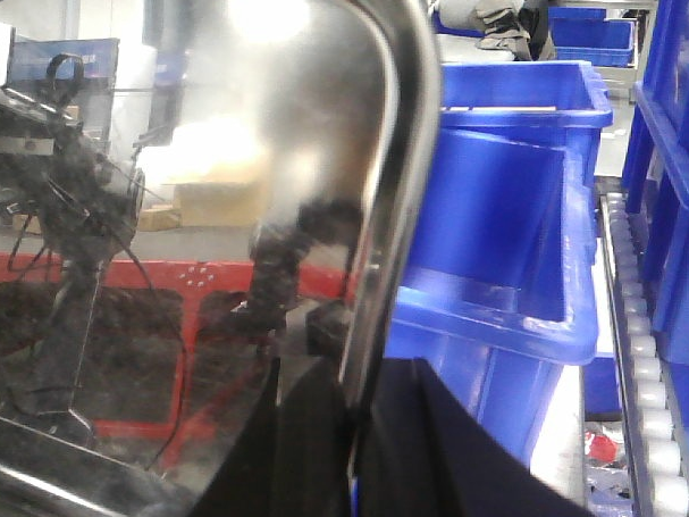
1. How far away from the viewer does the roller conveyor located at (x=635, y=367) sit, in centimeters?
Close to 52.4 cm.
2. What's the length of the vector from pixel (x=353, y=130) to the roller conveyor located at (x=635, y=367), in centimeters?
Looks like 48.8 cm.
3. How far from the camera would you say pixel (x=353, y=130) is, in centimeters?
I'd say 13.5 cm.
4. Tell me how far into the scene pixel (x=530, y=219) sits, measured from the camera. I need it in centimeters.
Estimated at 65.5 cm.
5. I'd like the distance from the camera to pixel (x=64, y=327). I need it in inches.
Roughly 7.8 in from the viewpoint.
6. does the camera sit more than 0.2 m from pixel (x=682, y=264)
Yes.
